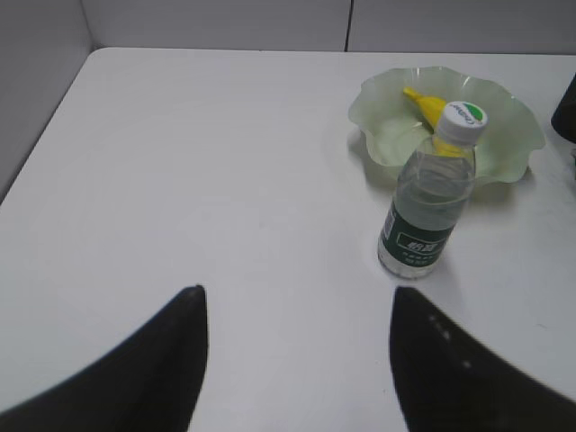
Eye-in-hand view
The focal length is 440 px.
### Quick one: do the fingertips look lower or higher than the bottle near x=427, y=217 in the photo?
In the photo, the fingertips appear lower than the bottle near x=427, y=217.

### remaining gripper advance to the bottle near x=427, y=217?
Looks like 22.1 centimeters.

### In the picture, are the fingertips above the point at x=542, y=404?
Yes.

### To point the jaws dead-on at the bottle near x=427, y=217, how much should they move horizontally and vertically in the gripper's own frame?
It's 10.5 centimeters to the right and 6.2 centimeters down in the gripper's frame.

